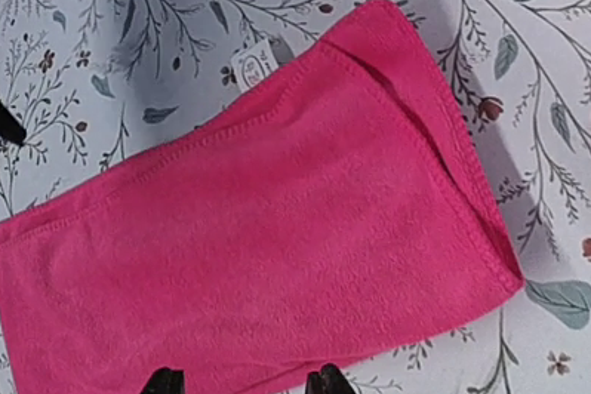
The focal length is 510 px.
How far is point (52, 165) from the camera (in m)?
0.341
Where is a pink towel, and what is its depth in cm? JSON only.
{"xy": [319, 227], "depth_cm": 21.9}
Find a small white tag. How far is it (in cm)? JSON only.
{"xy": [254, 64], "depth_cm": 27.8}
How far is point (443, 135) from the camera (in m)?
0.198
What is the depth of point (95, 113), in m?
0.334
